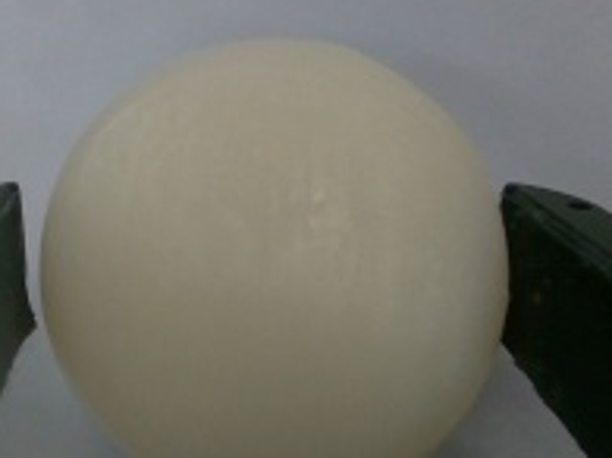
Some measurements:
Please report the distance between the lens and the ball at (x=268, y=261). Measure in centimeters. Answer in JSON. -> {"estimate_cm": 7.5}
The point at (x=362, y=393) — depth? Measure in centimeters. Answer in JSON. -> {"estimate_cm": 7.7}
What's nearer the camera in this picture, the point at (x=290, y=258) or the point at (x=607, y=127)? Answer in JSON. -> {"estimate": "point at (x=290, y=258)"}
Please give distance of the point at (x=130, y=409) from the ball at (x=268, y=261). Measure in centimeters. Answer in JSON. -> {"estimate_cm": 2.3}
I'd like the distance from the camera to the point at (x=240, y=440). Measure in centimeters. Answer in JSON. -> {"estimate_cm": 7.6}
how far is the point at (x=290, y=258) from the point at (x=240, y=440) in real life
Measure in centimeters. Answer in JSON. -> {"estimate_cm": 2.1}
